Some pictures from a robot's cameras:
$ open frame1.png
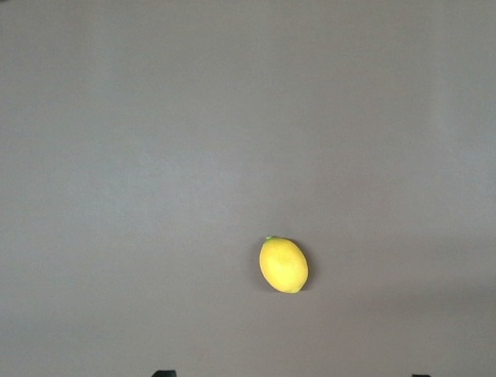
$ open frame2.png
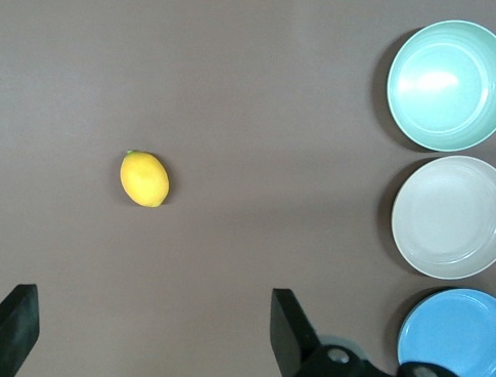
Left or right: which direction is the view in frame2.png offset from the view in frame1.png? Right.
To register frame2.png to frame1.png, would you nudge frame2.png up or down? Down.
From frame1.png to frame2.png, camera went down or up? Down.
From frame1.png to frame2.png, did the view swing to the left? No.
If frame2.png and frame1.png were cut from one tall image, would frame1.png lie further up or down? Up.
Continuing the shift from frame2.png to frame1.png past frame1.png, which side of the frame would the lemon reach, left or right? Right.
